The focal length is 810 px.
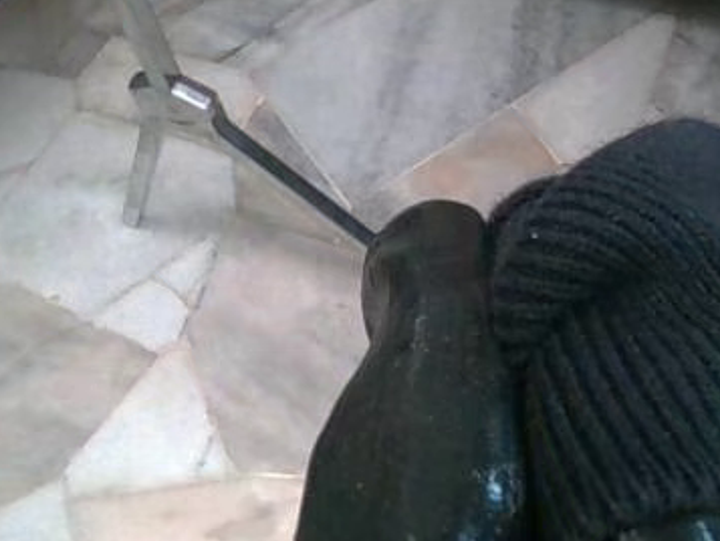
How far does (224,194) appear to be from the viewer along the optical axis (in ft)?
3.288

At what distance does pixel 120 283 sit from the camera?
0.973m

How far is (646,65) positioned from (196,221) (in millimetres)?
595

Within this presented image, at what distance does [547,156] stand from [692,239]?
92.8cm

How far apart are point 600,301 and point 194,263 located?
927mm

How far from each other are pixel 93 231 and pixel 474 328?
3.267 ft

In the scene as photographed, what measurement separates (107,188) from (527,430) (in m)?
1.025

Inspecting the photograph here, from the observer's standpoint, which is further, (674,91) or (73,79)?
(73,79)

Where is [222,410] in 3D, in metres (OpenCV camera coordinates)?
(-0.140, 0.146, 0.887)

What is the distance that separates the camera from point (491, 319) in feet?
0.227

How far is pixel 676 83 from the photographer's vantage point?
974 mm

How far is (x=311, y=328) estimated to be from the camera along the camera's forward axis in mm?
911

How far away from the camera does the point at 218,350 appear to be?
36.11 inches

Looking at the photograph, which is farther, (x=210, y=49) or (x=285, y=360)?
(x=210, y=49)

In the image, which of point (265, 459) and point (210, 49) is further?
point (210, 49)

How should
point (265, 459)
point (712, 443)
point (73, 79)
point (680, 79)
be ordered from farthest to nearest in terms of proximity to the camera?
point (73, 79), point (680, 79), point (265, 459), point (712, 443)

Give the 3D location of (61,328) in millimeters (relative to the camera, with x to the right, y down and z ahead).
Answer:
(-331, 63, 960)

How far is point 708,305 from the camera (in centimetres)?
6.3

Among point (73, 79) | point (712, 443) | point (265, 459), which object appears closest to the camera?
point (712, 443)

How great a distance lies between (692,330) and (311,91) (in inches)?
40.54

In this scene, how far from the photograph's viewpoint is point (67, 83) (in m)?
1.117

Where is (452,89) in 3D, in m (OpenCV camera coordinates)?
(0.122, -0.232, 1.025)

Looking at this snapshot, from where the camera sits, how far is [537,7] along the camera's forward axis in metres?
1.065
